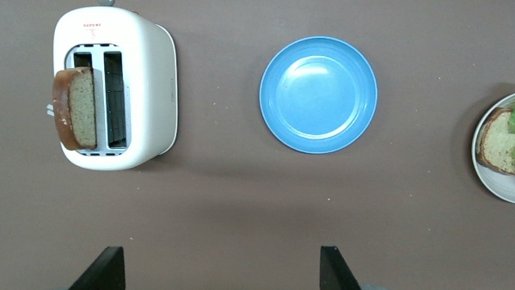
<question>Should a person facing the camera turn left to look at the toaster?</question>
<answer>no</answer>
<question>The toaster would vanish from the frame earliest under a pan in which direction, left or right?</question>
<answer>right</answer>
